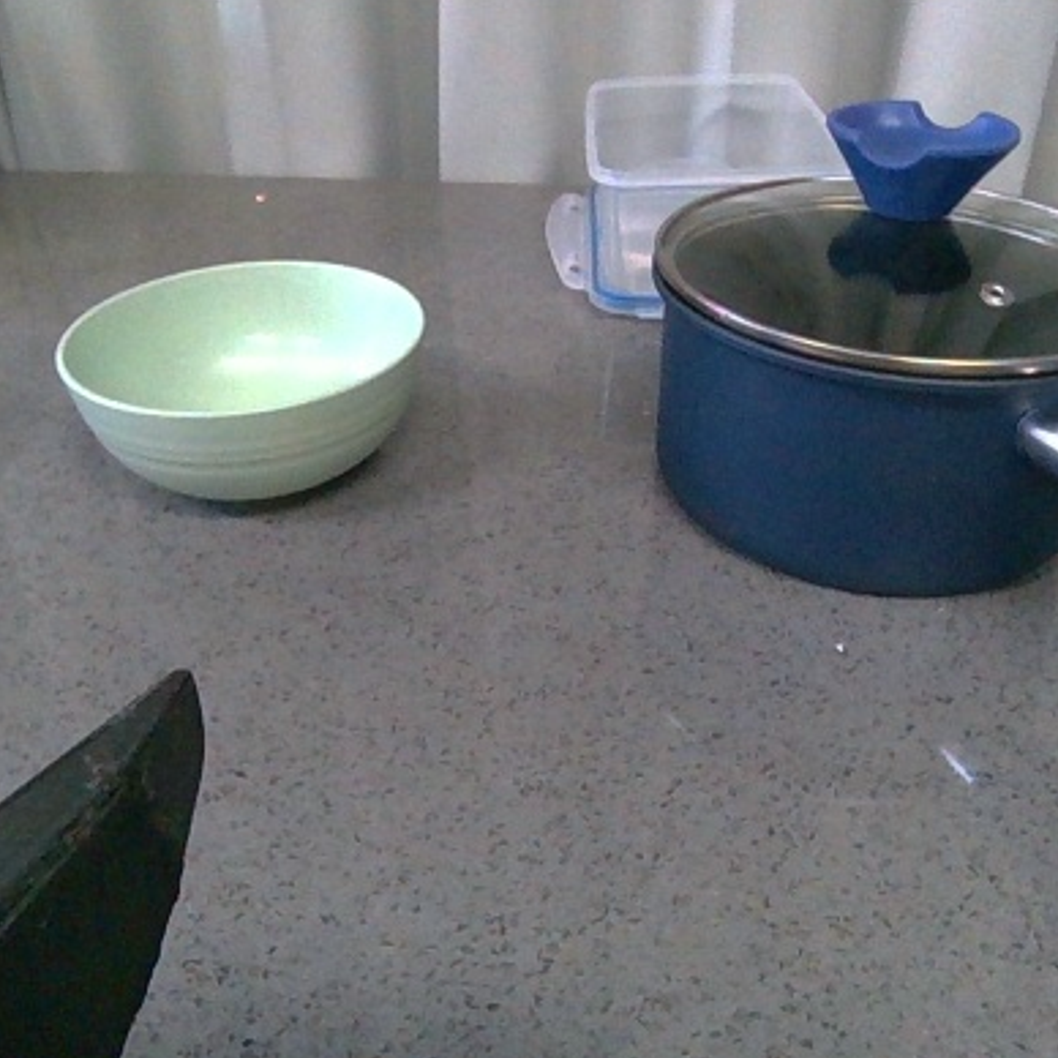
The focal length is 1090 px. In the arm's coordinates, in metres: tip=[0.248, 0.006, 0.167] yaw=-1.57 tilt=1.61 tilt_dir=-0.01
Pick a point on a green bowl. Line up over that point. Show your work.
Green bowl: at (244, 369)
Where the gripper would land: below the picture
Offset right in the picture ≈ -0.140 m
Offset up in the picture ≈ 0.357 m
Picture right, in the arm's axes = (cos(yaw), sin(yaw)) = (cos(-1.57), sin(-1.57)) = (0.001, -1.000)
Picture up, in the arm's axes = (-sin(yaw), cos(yaw)) = (1.000, 0.001)
Move = offset right × picture right + offset up × picture up = -0.140 × (0.001, -1.000) + 0.357 × (1.000, 0.001) = (0.357, 0.140) m
Target = tip + move = (0.248, 0.006) + (0.357, 0.140) = (0.605, 0.146) m
Distance to move = √(0.357² + 0.140²) = 0.383 m
Already lined up (within 0.02 m)? 0.383 ≥ 0.02, so no
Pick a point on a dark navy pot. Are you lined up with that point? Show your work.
Dark navy pot: at (895, 432)
Where the gripper would land: below the picture
Offset right in the picture ≈ 0.097 m
Offset up in the picture ≈ 0.213 m
Picture right, in the arm's axes = (cos(yaw), sin(yaw)) = (cos(-1.57), sin(-1.57)) = (0.001, -1.000)
Picture up, in the arm's axes = (-sin(yaw), cos(yaw)) = (1.000, 0.001)
Move = offset right × picture right + offset up × picture up = 0.097 × (0.001, -1.000) + 0.213 × (1.000, 0.001) = (0.213, -0.097) m
Target = tip + move = (0.248, 0.006) + (0.213, -0.097) = (0.461, -0.091) m
Distance to move = √(0.213² + (-0.097)²) = 0.234 m
Lined up (within 0.02 m)? 0.234 ≥ 0.02, so no
